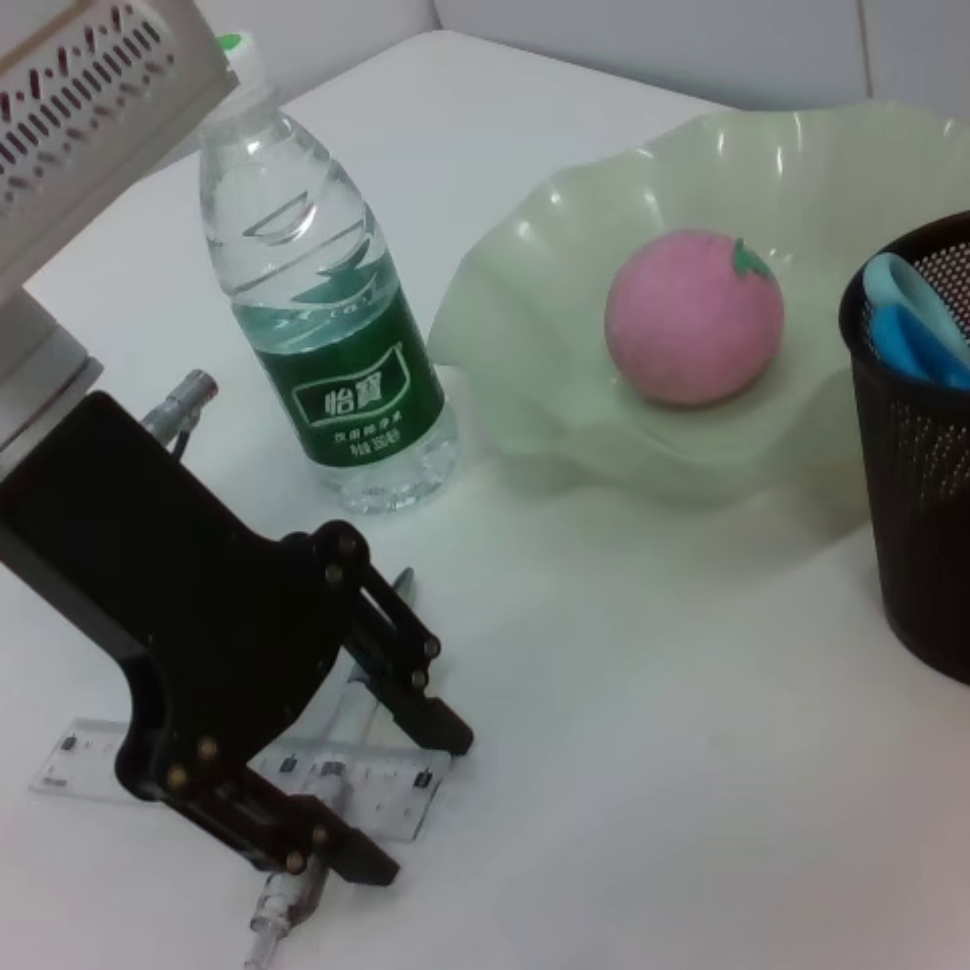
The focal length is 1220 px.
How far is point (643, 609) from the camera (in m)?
0.39
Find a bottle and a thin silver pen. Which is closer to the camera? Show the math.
Bottle: at (332, 326), depth ≈ 41.5 cm
Thin silver pen: at (281, 920), depth ≈ 33.7 cm
Comparison: 33.7 < 41.5
Closer to the camera: thin silver pen
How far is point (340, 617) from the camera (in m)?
0.31
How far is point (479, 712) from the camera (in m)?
0.38
